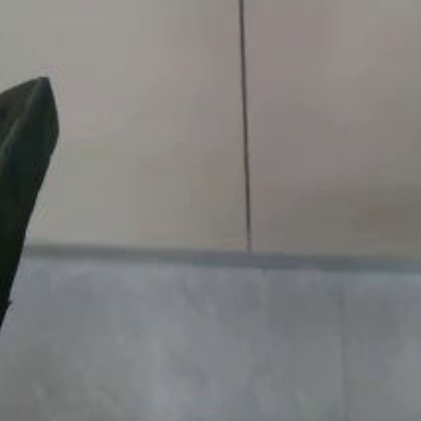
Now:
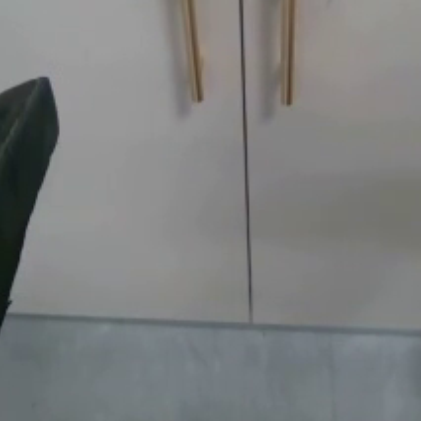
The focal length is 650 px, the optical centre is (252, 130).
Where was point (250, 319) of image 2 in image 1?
[248, 247]
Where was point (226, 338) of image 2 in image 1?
[221, 278]
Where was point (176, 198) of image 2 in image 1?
[159, 78]
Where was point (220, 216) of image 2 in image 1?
[212, 103]
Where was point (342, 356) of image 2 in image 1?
[353, 295]
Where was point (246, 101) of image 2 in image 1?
out of view
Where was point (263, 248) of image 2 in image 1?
[263, 147]
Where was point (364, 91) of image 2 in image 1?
out of view
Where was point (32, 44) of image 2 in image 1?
out of view
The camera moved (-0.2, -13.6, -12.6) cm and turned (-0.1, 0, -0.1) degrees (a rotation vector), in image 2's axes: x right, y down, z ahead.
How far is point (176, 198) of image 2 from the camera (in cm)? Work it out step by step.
Same point in image 1: (159, 78)
Lens distortion: small
Without the rotation = (159, 78) rotated by (0.1, 0, 0.1) degrees = (159, 77)
Shift in y = 77 - 198 = -121 px
Pixels from centre = 77 - 130 = -53 px
Depth = (focal length * move down - pixels from centre * move ahead) / shift = (650 * (-13.6) - (-53) * (-12.6)) / (-121) = (-8840 - 667.8) / (-121) = -9507.8 / (-121) = 78.6 cm
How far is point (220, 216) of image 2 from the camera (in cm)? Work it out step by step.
Same point in image 1: (212, 103)
Lens distortion: small
Without the rotation = (212, 103) rotated by (0.1, 0, 0.1) degrees = (212, 102)
Shift in y = 102 - 216 = -114 px
Pixels from centre = 102 - 130 = -28 px
Depth = (focal length * move down - pixels from centre * move ahead) / shift = (650 * (-13.6) - (-28) * (-12.6)) / (-114) = (-8840 - 352.8) / (-114) = -9192.8 / (-114) = 80.6 cm
